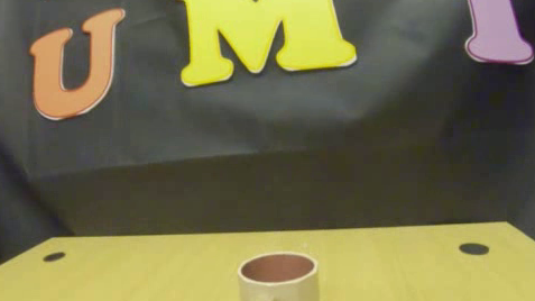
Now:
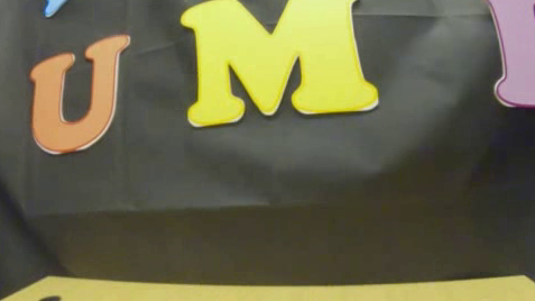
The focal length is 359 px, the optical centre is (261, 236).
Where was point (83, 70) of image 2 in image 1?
[81, 42]
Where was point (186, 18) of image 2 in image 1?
out of view
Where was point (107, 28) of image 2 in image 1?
[102, 4]
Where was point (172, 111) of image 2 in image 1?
[166, 74]
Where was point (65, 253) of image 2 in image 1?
[67, 211]
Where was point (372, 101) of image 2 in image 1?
[351, 57]
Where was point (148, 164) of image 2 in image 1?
[145, 123]
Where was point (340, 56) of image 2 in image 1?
[320, 19]
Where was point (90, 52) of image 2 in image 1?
[87, 25]
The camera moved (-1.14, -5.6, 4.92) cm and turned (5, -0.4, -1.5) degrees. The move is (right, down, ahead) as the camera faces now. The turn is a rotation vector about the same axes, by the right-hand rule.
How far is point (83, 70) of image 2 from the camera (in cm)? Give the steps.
In image 1: (81, 42)
Lens distortion: too large to triangulate
Estimated depth ≈ 69.0 cm
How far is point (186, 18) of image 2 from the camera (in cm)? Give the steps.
In image 1: out of view, so can't triangulate
Estimated depth ≈ 62.2 cm
